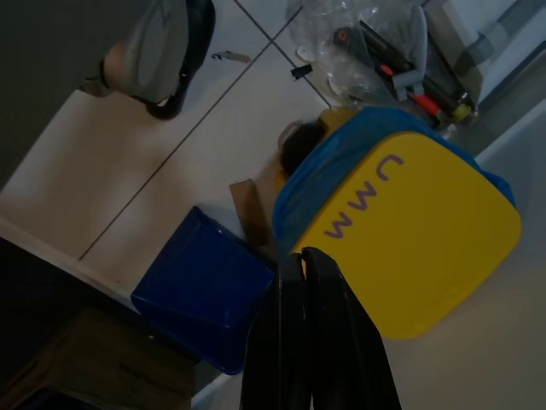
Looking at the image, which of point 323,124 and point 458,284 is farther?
point 323,124

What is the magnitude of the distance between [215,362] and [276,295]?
0.780 meters

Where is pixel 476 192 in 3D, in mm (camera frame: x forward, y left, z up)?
(402, -240, 6)

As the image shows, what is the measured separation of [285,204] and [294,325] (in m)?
0.416

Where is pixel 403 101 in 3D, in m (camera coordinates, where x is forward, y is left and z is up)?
(0.598, -0.228, 0.168)

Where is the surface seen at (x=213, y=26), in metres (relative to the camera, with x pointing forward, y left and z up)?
(0.563, 0.094, 0.279)

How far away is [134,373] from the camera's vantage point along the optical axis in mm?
734

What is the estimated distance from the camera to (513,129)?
1.932ft

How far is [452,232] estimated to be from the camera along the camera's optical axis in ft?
1.390

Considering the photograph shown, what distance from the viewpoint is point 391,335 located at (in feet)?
1.606

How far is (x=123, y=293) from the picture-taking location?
777 mm

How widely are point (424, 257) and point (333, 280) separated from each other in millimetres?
402

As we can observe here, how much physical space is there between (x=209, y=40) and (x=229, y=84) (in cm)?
7.8

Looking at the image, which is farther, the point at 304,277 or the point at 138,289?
the point at 138,289

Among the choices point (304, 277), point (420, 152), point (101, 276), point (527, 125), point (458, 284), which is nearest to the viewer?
point (304, 277)

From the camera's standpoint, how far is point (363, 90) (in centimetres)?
59.3

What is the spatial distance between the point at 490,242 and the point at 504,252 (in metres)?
0.027

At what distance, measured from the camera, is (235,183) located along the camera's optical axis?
0.693m

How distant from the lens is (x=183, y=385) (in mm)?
812

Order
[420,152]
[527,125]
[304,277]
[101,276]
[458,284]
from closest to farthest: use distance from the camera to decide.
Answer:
[304,277]
[420,152]
[458,284]
[527,125]
[101,276]

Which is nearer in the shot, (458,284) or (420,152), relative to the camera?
(420,152)

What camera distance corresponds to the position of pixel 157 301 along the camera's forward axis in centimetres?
79.2

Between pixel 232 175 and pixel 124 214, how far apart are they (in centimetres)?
23.3
